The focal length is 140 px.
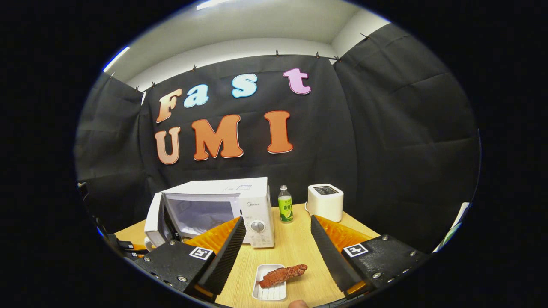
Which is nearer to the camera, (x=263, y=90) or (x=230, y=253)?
(x=230, y=253)

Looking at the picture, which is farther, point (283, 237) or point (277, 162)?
point (277, 162)

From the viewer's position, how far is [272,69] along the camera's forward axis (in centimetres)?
84.9

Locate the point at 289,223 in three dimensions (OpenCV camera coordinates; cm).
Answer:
(6.6, 34.2, 55.8)

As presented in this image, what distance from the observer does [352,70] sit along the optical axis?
2.386 feet

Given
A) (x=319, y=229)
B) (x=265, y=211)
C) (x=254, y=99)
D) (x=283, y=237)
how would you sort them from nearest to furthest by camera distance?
(x=319, y=229) < (x=265, y=211) < (x=283, y=237) < (x=254, y=99)

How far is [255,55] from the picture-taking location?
945 millimetres

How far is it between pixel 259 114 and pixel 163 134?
0.76 meters

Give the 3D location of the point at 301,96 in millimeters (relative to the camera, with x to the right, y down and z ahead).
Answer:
(182, -474, 850)

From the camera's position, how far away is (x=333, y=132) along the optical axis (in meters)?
0.85

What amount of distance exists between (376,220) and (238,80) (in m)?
1.45

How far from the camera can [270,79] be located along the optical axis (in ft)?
2.77

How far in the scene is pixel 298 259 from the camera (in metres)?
0.30

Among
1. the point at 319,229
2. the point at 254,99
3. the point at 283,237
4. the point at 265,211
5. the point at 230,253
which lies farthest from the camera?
the point at 254,99

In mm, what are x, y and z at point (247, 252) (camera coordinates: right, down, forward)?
(-93, 365, 350)

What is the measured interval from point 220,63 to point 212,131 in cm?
71.9

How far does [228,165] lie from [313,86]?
2.874 ft

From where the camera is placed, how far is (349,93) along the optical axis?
2.729 ft

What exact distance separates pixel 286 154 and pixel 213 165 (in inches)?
18.70

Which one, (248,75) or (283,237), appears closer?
(283,237)

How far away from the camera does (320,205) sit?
489 mm

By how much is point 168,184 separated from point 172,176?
93mm

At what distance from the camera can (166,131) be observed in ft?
2.56
